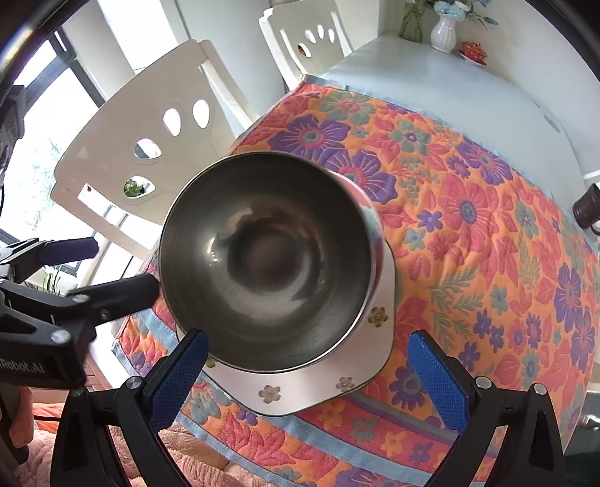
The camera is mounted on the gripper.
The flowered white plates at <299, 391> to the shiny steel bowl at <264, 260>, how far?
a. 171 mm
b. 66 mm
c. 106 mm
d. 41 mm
c
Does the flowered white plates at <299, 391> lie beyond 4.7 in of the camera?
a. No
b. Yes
b
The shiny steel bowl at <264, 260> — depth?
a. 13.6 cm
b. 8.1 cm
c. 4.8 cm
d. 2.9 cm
a
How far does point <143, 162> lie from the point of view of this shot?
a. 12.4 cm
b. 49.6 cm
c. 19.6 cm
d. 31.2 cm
d
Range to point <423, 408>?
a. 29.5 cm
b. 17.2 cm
b
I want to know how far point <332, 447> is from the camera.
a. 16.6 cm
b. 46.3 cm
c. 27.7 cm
a
